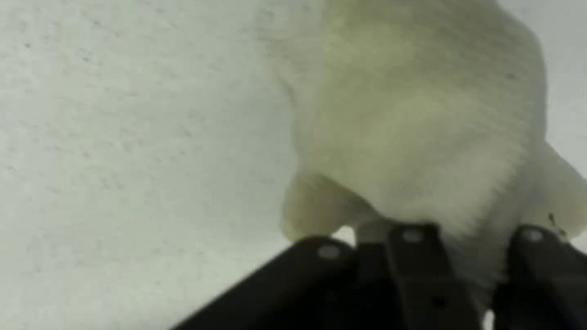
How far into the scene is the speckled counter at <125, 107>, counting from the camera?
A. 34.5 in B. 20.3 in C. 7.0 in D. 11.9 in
D
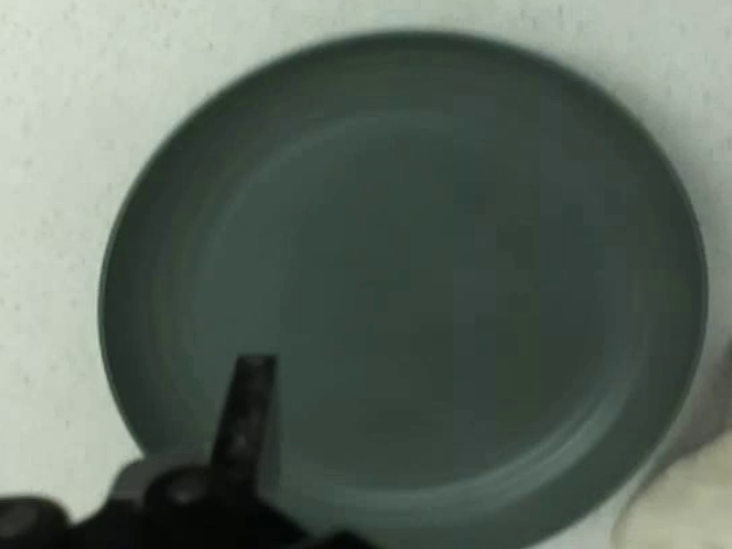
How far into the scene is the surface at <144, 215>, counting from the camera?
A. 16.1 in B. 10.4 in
A
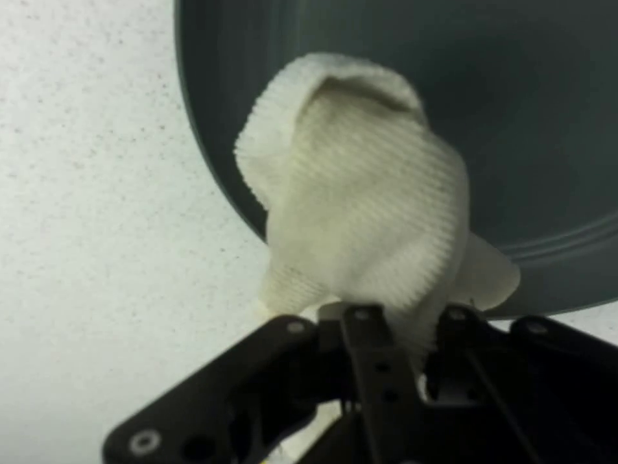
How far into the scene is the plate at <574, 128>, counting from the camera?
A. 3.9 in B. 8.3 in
B
